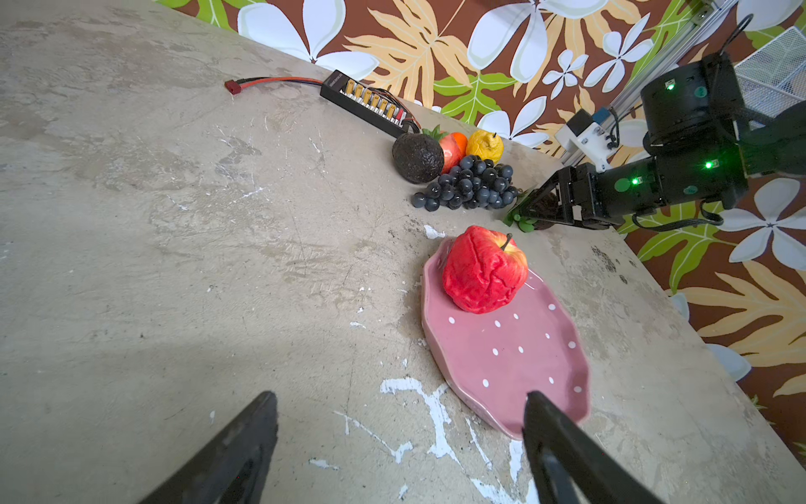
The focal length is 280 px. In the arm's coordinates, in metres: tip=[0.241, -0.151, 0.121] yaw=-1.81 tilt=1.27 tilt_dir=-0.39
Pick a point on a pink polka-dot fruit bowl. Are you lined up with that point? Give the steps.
Pink polka-dot fruit bowl: at (508, 352)
Going straight down, the gripper lands at: (319, 465)
Offset right in the picture ≈ 0.161 m
Offset up in the picture ≈ 0.091 m
Picture right, in the arm's axes = (cos(yaw), sin(yaw)) = (cos(-1.81), sin(-1.81)) = (-0.237, -0.972)
Picture up, in the arm's axes = (-sin(yaw), cos(yaw)) = (0.972, -0.237)
Move = offset right · picture right + offset up · picture up = 0.161 · (-0.237, -0.972) + 0.091 · (0.972, -0.237) = (0.050, -0.178) m
Goal = tip + move = (0.241, -0.151) + (0.050, -0.178) = (0.291, -0.329) m
Distance to move = √(0.050² + (-0.178)²) = 0.185 m
Lined up (within 0.02 m)? 0.185 ≥ 0.02, so no
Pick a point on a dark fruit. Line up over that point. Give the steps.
Dark fruit: at (418, 154)
Going straight down, the gripper lands at: (319, 465)
Offset right in the picture ≈ 0.051 m
Offset up in the picture ≈ 0.288 m
Picture right, in the arm's axes = (cos(yaw), sin(yaw)) = (cos(-1.81), sin(-1.81)) = (-0.237, -0.972)
Picture up, in the arm's axes = (-sin(yaw), cos(yaw)) = (0.972, -0.237)
Move = offset right · picture right + offset up · picture up = 0.051 · (-0.237, -0.972) + 0.288 · (0.972, -0.237) = (0.268, -0.118) m
Goal = tip + move = (0.241, -0.151) + (0.268, -0.118) = (0.509, -0.269) m
Distance to move = √(0.268² + (-0.118)²) = 0.293 m
Lined up to begin with (within 0.02 m)? 0.293 ≥ 0.02, so no
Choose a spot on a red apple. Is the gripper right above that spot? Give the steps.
Red apple: at (485, 274)
Going straight down, the gripper lands at: (319, 465)
Offset right in the picture ≈ 0.098 m
Offset up in the picture ≈ 0.120 m
Picture right, in the arm's axes = (cos(yaw), sin(yaw)) = (cos(-1.81), sin(-1.81)) = (-0.237, -0.972)
Picture up, in the arm's axes = (-sin(yaw), cos(yaw)) = (0.972, -0.237)
Move = offset right · picture right + offset up · picture up = 0.098 · (-0.237, -0.972) + 0.120 · (0.972, -0.237) = (0.093, -0.124) m
Goal = tip + move = (0.241, -0.151) + (0.093, -0.124) = (0.334, -0.275) m
Distance to move = √(0.093² + (-0.124)²) = 0.155 m
Lined up (within 0.02 m)? 0.155 ≥ 0.02, so no
